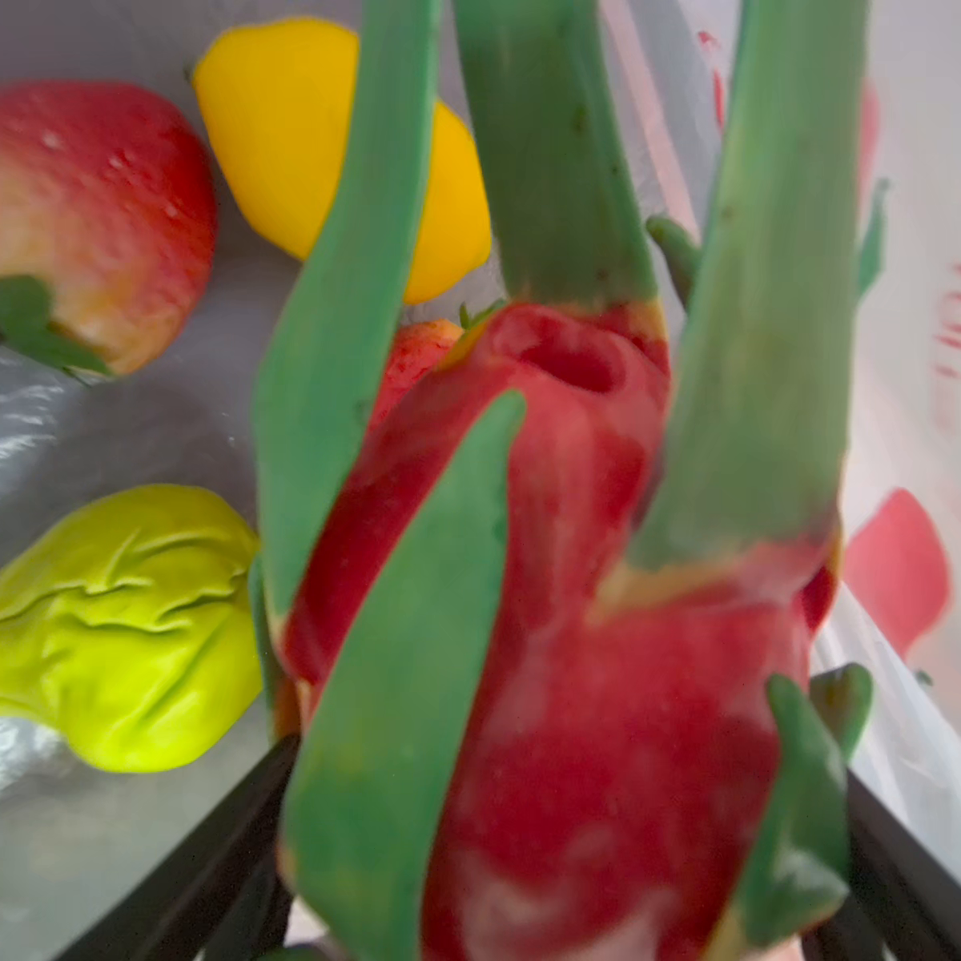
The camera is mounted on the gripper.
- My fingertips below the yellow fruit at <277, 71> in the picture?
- Yes.
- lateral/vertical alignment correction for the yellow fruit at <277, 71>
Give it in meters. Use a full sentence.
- In the plane perpendicular to the gripper's axis, the tool must move to align with the yellow fruit at <277, 71> by 0.065 meters to the left and 0.111 meters up.
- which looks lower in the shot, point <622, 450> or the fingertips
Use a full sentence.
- The fingertips are lower in the shot.
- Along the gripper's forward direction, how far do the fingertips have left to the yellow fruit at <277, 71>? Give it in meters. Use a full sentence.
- In the gripper's forward direction, the gap from the tips to the yellow fruit at <277, 71> measures 0.102 meters.
